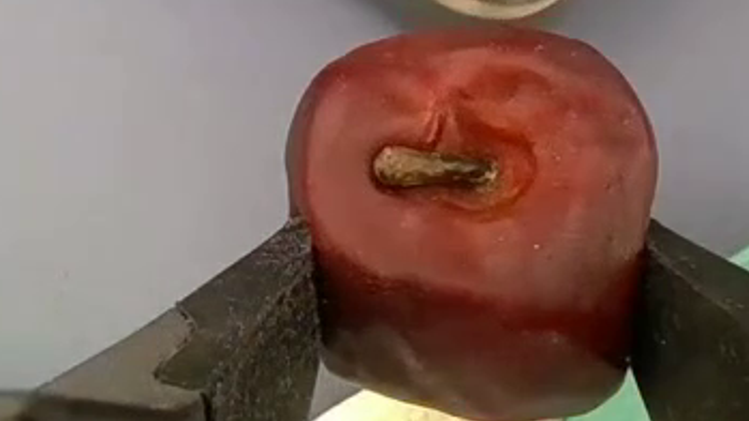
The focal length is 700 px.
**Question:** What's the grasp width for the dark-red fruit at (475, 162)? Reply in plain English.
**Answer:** The breadth of the dark-red fruit at (475, 162) is about 47 millimetres.

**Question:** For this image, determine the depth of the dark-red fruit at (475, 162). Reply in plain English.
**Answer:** The camera sees the dark-red fruit at (475, 162) at a depth of 102 millimetres.

